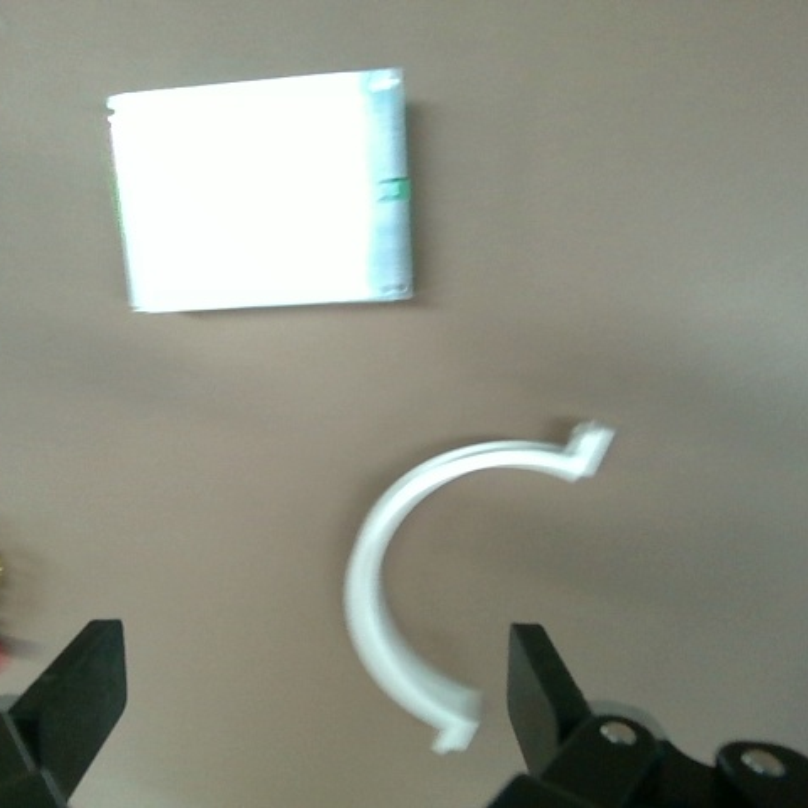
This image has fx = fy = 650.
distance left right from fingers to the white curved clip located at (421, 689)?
4.6 centimeters to the right.
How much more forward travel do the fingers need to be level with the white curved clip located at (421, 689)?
Roughly 19.2 centimeters.
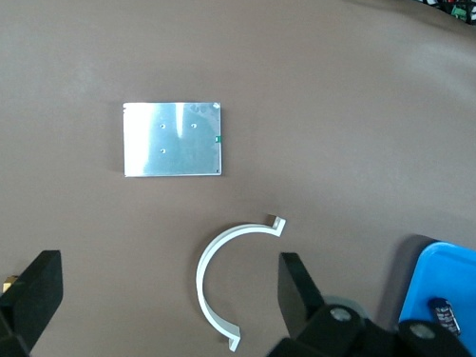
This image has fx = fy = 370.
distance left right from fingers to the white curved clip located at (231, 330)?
6.4 centimeters to the right.
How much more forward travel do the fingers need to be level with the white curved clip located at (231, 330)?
Roughly 33.6 centimeters.
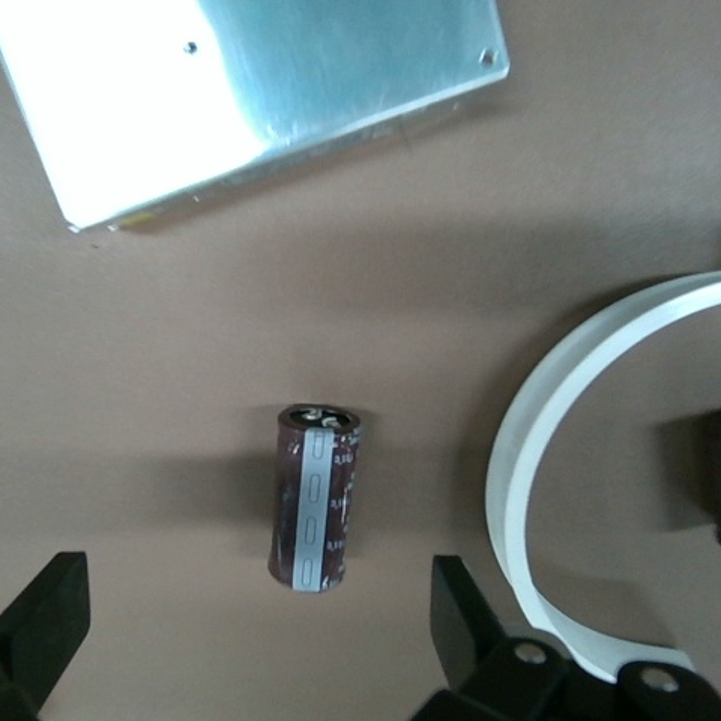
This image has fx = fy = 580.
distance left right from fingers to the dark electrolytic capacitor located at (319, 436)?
1.8 centimeters to the right.
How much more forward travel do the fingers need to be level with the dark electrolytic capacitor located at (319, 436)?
Roughly 3.4 centimeters.
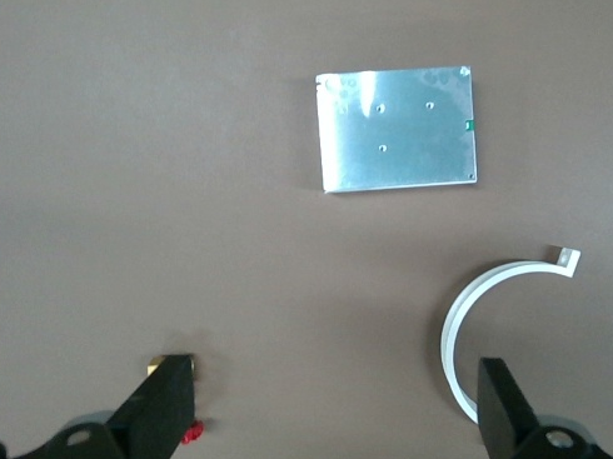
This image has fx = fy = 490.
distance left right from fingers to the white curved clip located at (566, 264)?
19.0 centimeters to the right.
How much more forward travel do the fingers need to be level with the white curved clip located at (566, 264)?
Roughly 27.0 centimeters.
